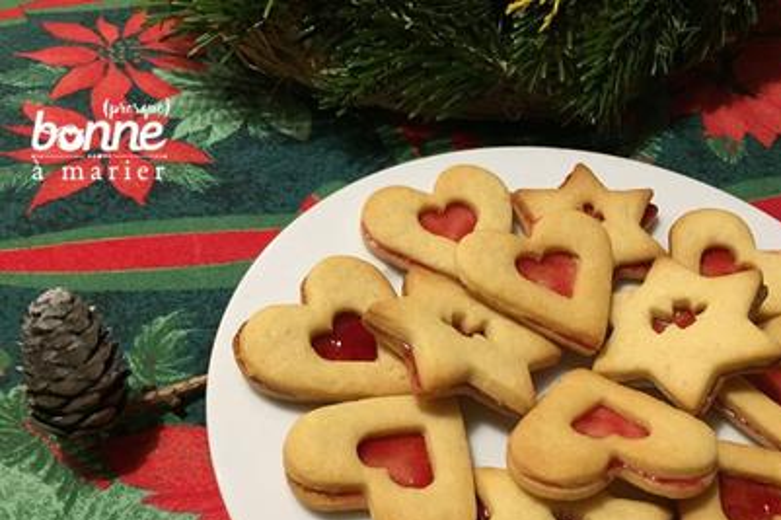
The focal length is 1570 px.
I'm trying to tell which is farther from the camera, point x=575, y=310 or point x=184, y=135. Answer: Point x=184, y=135
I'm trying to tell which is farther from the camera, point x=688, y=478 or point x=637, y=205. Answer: Point x=637, y=205
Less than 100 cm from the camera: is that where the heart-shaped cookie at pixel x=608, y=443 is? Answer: Yep
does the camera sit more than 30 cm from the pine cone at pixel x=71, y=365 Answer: Yep
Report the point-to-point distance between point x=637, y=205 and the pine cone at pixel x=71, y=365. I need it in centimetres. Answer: About 19.9 cm
